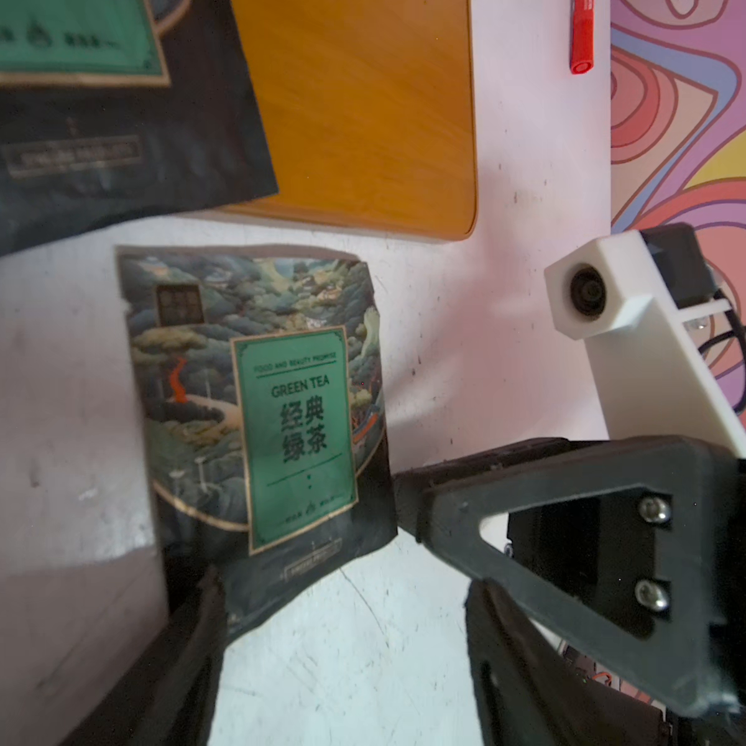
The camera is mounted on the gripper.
In the displayed image, does the marker near x=577, y=45 lie down or up relative to the green label near x=291, y=371?
=> up
To place the green label near x=291, y=371 at the marker near x=577, y=45, which direction across the image would it travel, left or right?
=> right
Taking the green label near x=291, y=371 as the reference, is the marker near x=577, y=45 closer or farther from the camera's point of view?
=> farther
